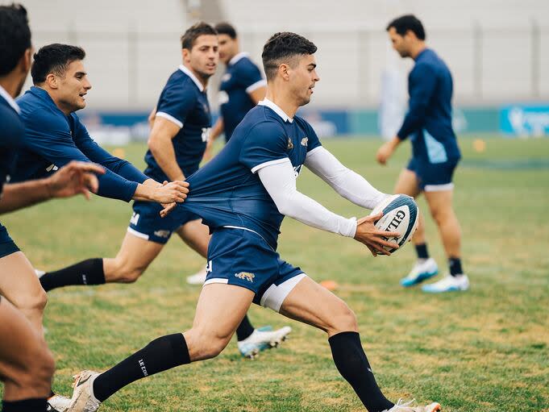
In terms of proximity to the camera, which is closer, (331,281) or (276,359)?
(276,359)

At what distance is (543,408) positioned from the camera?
989 centimetres

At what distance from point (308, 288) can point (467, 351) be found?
3.45 metres

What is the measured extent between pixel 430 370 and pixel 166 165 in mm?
2876

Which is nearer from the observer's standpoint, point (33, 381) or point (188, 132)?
point (33, 381)

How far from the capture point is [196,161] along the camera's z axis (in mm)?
14027

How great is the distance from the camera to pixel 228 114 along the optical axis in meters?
18.3

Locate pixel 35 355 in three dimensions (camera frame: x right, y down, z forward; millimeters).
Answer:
(-1047, 652, 7049)

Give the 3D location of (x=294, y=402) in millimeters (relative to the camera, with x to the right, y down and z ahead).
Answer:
(128, 1254, 10265)

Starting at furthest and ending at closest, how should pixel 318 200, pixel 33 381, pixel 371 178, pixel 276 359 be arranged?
pixel 371 178 → pixel 318 200 → pixel 276 359 → pixel 33 381

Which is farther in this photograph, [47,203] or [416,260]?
[47,203]

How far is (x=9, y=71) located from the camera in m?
7.09

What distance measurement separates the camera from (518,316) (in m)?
14.8

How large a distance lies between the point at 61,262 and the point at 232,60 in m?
3.63

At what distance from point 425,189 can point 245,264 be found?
8.16 metres

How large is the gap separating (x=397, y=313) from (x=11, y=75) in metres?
8.60

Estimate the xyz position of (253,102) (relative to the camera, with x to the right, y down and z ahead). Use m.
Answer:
(-0.23, -1.16, 18.03)

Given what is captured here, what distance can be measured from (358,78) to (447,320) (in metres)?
64.8

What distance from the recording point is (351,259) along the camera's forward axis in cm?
2109

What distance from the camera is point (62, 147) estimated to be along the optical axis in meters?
10.1

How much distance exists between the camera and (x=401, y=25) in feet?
56.1

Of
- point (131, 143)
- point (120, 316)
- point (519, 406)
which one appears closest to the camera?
point (519, 406)

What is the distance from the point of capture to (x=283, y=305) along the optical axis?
30.8 ft
